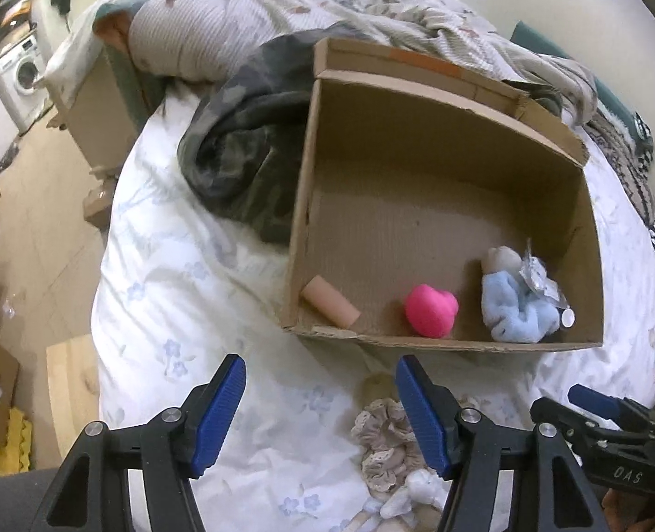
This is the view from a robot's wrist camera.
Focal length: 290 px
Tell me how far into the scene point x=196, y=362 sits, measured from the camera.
Looks like 21 centimetres.

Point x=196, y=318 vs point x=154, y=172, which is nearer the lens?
It looks like point x=196, y=318 is nearer.

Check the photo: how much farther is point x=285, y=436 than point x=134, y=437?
The gap is 13 centimetres.

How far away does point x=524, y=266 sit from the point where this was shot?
Depth: 22 centimetres.

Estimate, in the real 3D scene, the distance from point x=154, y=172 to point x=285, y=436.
Somewhere around 33 centimetres.

